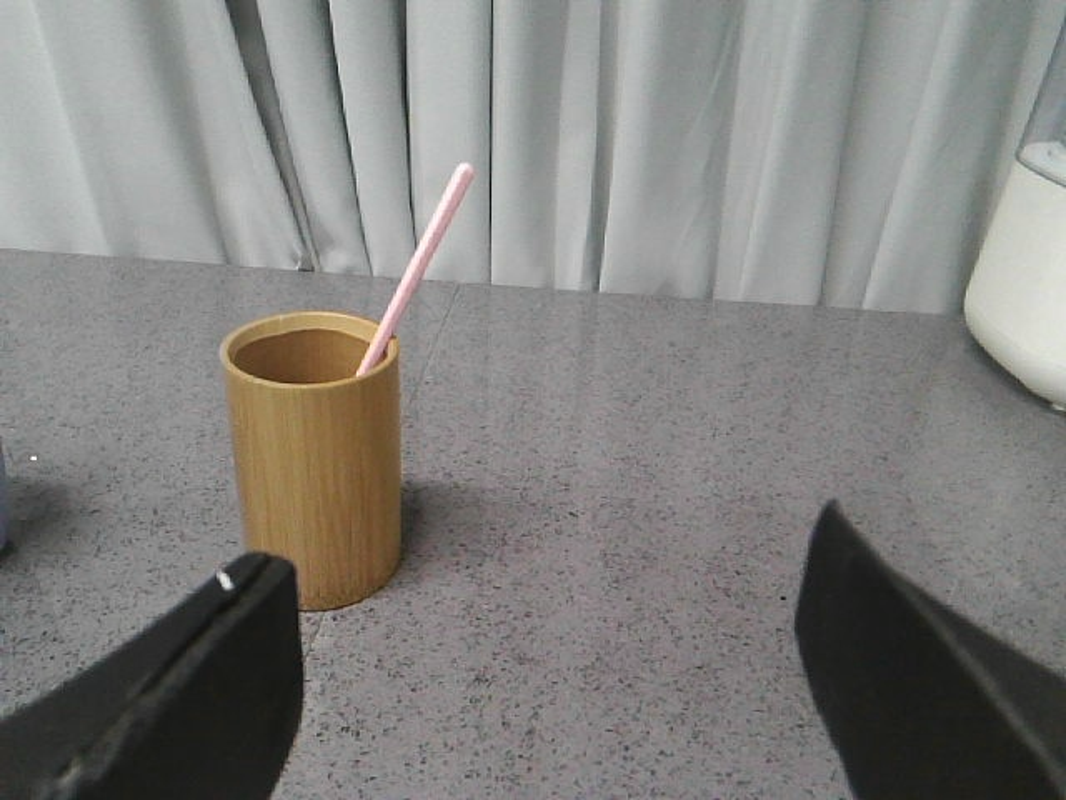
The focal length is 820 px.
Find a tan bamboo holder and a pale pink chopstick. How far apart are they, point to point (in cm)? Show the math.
Tan bamboo holder: pixel (313, 459), depth ~ 37.6 cm
Pale pink chopstick: pixel (418, 265), depth ~ 38.2 cm
Offset in the image plane ~ 10.1 cm
Depth offset = 38.2 - 37.6 = 0.6 cm
Straight-line distance = sqrt(offset in the image plane**2 + depth offset**2) = sqrt(10.1**2 + 0.6**2) = 10.1 cm
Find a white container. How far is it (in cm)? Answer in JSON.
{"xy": [1025, 275], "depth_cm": 63.9}
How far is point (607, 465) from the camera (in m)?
0.55
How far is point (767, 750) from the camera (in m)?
0.36
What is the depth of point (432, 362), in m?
0.67
